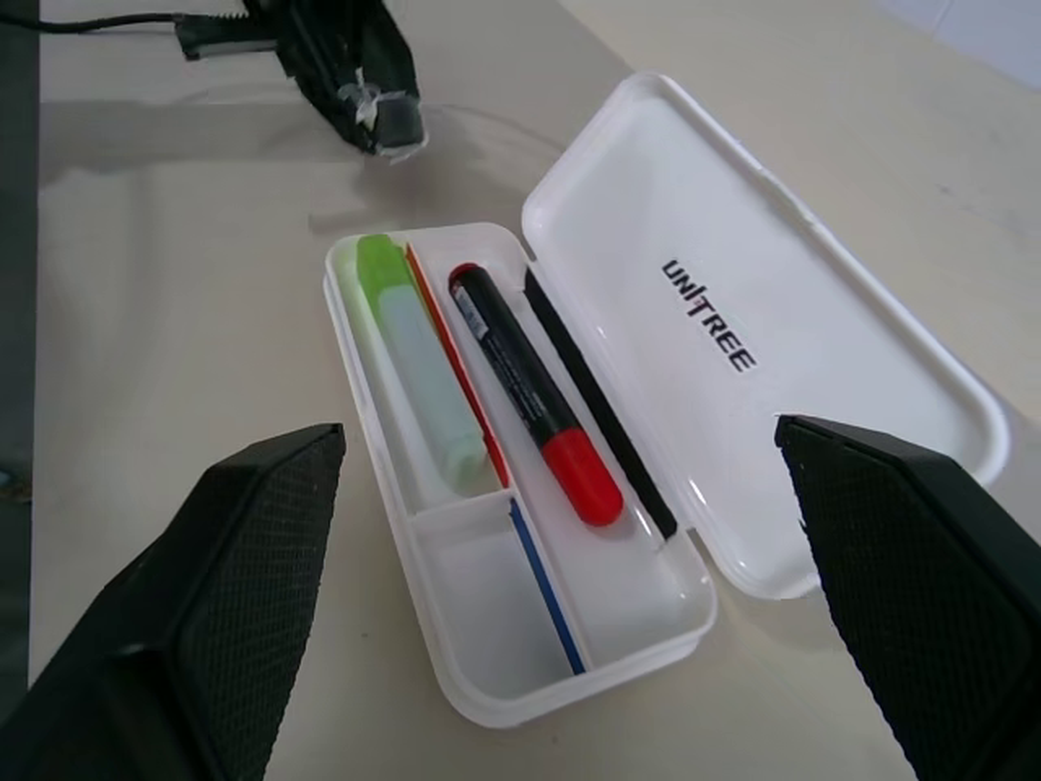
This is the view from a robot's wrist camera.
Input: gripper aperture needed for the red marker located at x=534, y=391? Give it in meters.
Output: 0.017 meters
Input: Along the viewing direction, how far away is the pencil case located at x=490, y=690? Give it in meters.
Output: 0.192 meters
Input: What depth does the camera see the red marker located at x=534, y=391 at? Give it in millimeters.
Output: 242 millimeters
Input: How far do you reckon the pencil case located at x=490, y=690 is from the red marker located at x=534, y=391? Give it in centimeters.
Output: 10.4 centimeters
